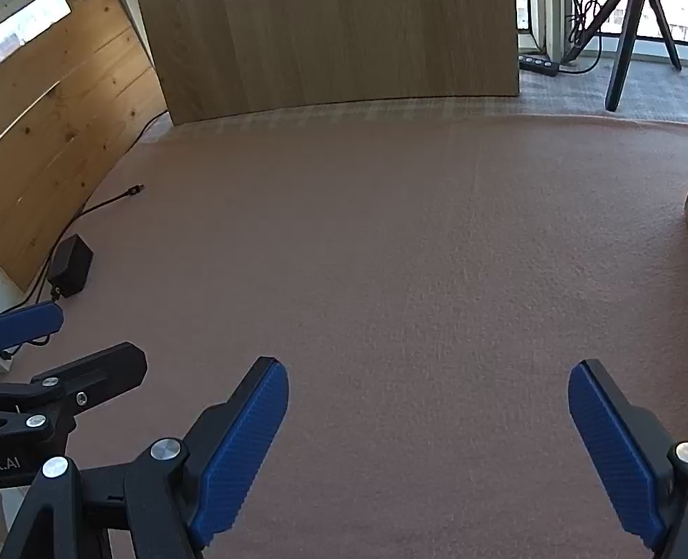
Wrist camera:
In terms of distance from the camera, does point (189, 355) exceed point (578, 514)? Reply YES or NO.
YES

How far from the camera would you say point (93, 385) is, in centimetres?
14.0 cm

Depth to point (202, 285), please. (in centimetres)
39.4 cm

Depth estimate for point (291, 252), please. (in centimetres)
38.5 cm

